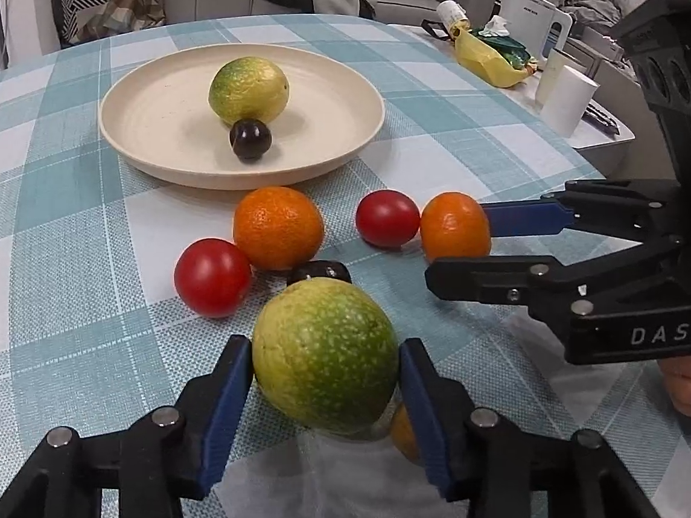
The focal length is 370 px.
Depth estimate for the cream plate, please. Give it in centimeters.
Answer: 24.6 centimetres
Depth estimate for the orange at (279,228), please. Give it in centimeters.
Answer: 15.5 centimetres
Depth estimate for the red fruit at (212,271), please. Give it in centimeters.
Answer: 14.2 centimetres
